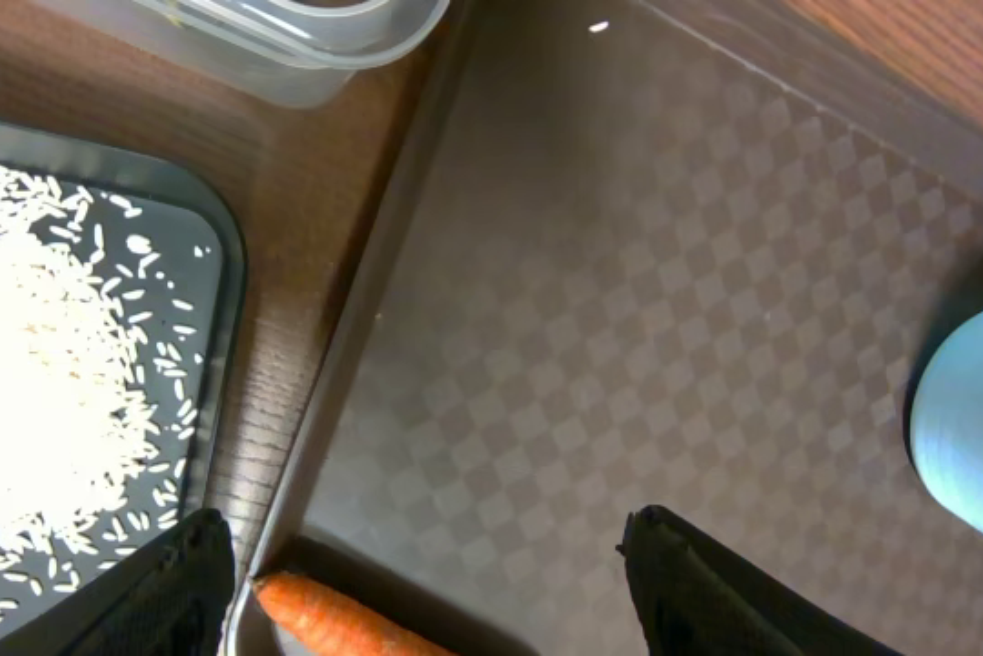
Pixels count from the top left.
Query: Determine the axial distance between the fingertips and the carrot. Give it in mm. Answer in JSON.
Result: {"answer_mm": 56}
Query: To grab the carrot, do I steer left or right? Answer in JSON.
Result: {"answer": "left"}
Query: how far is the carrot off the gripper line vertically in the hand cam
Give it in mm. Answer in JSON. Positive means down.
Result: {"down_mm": 92}
